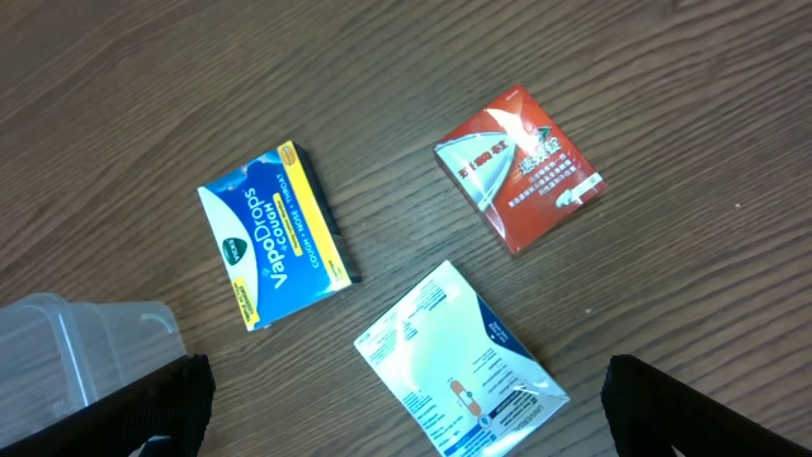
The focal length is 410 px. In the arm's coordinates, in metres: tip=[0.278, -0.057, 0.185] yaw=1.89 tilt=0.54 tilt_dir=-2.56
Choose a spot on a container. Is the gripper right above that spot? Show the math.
Container: pixel (80, 348)
Where the gripper would land: (444, 307)
Gap right in the picture ≈ -0.200 m
Gap up in the picture ≈ -0.021 m
Picture right, in the arm's axes = (cos(yaw), sin(yaw)) = (cos(1.89), sin(1.89)) = (-0.314, 0.949)
Picture up, in the arm's axes = (-sin(yaw), cos(yaw)) = (-0.949, -0.314)
Move = gap right × picture right + gap up × picture up = -0.200 × (-0.314, 0.949) + (-0.021) × (-0.949, -0.314) = (0.083, -0.183) m
Target = tip + move = (0.278, -0.057) + (0.083, -0.183) = (0.361, -0.240) m
Length of the move = √(0.083² + (-0.183)²) = 0.201 m
Lined up (within 0.02 m)? 0.201 ≥ 0.02, so no
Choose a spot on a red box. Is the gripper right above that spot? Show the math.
Red box: pixel (517, 166)
Where the gripper would land: (444, 307)
Gap right in the picture ≈ 0.045 m
Gap up in the picture ≈ 0.087 m
Picture right, in the arm's axes = (cos(yaw), sin(yaw)) = (cos(1.89), sin(1.89)) = (-0.314, 0.949)
Picture up, in the arm's axes = (-sin(yaw), cos(yaw)) = (-0.949, -0.314)
Move = gap right × picture right + gap up × picture up = 0.045 × (-0.314, 0.949) + 0.087 × (-0.949, -0.314) = (-0.097, 0.015) m
Target = tip + move = (0.278, -0.057) + (-0.097, 0.015) = (0.181, -0.042) m
Length of the move = √((-0.097)² + 0.015²) = 0.098 m
Lined up (within 0.02 m)? 0.098 ≥ 0.02, so no
